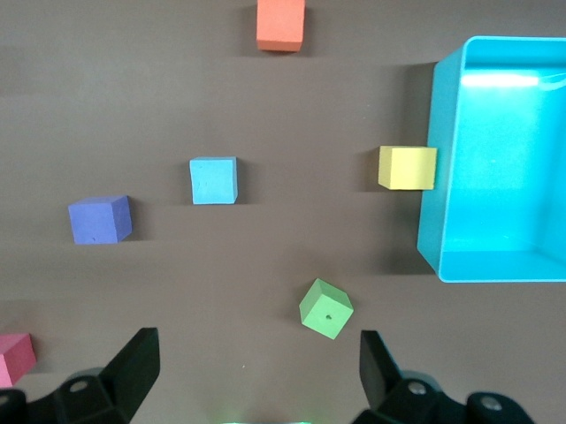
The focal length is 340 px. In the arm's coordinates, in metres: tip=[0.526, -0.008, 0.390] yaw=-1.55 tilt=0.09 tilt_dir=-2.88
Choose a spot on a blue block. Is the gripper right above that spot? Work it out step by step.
Blue block: at (101, 220)
Where the gripper would land: (270, 201)
Error right in the picture ≈ -0.243 m
Error up in the picture ≈ -0.014 m
Picture right, in the arm's axes = (cos(yaw), sin(yaw)) = (cos(-1.55), sin(-1.55)) = (0.021, -1.000)
Picture up, in the arm's axes = (-sin(yaw), cos(yaw)) = (1.000, 0.021)
Move = error right × picture right + error up × picture up = -0.243 × (0.021, -1.000) + (-0.014) × (1.000, 0.021) = (-0.019, 0.243) m
New position = tip + move = (0.526, -0.008) + (-0.019, 0.243) = (0.507, 0.235) m
Length of the move = √((-0.019)² + 0.243²) = 0.244 m
Lined up (within 0.02 m)? 0.244 ≥ 0.02, so no
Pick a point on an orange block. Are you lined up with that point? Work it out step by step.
Orange block: at (279, 17)
Where the gripper would land: (270, 201)
Error right in the picture ≈ 0.017 m
Error up in the picture ≈ 0.249 m
Picture right, in the arm's axes = (cos(yaw), sin(yaw)) = (cos(-1.55), sin(-1.55)) = (0.021, -1.000)
Picture up, in the arm's axes = (-sin(yaw), cos(yaw)) = (1.000, 0.021)
Move = error right × picture right + error up × picture up = 0.017 × (0.021, -1.000) + 0.249 × (1.000, 0.021) = (0.249, -0.012) m
New position = tip + move = (0.526, -0.008) + (0.249, -0.012) = (0.775, -0.020) m
Length of the move = √(0.249² + (-0.012)²) = 0.249 m
Lined up (within 0.02 m)? 0.249 ≥ 0.02, so no
